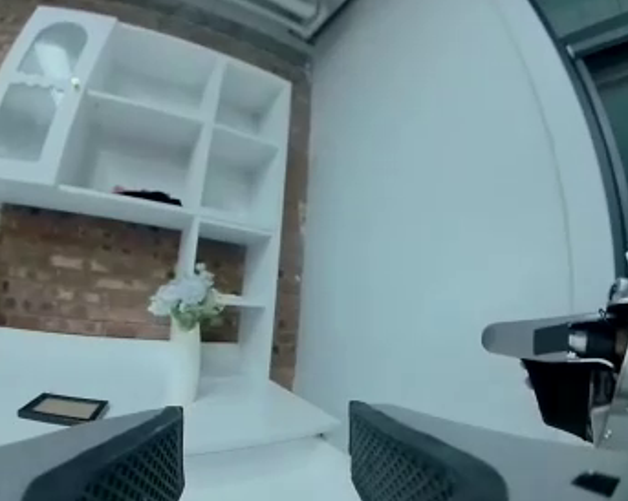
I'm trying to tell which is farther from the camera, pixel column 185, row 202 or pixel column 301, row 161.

pixel column 301, row 161

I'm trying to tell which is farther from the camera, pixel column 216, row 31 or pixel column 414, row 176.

pixel column 216, row 31

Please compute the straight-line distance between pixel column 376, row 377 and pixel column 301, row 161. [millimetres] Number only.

1058

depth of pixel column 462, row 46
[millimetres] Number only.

771

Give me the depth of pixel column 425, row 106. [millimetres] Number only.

882

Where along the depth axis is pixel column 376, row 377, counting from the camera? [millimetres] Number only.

863

